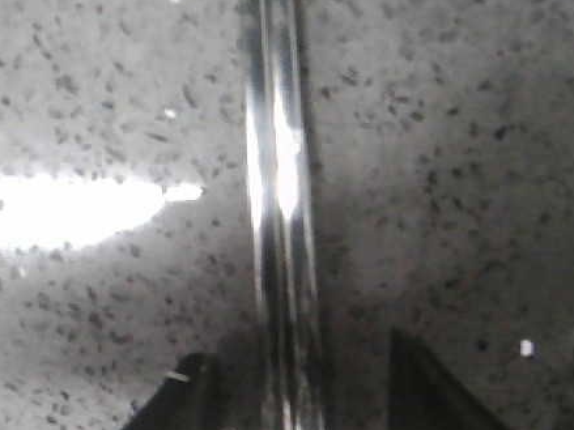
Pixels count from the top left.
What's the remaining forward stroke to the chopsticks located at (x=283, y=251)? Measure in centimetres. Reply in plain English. Looking down the gripper's axis, the fingertips are behind the chopsticks located at (x=283, y=251) by 1.3 centimeters.
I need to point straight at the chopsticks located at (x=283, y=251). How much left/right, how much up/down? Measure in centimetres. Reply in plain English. The in-plane displacement between the gripper axis and the chopsticks located at (x=283, y=251) amounts to 0.6 centimeters left and 2.4 centimeters up.
